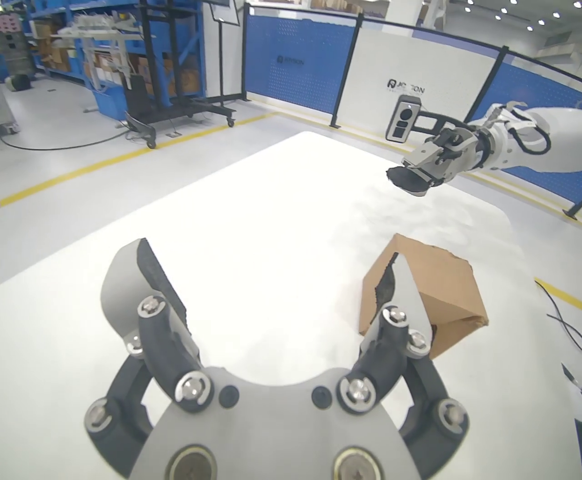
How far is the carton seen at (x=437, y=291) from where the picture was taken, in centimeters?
Approx. 17.8cm.

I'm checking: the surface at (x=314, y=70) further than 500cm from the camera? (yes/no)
No.

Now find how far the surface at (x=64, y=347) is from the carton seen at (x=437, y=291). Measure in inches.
Approx. 12.3in.

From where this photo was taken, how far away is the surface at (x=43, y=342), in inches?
Approx. 6.5in.

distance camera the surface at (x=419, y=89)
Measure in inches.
Approx. 87.8in.

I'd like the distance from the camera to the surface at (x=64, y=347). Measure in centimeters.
Approx. 16.5cm.

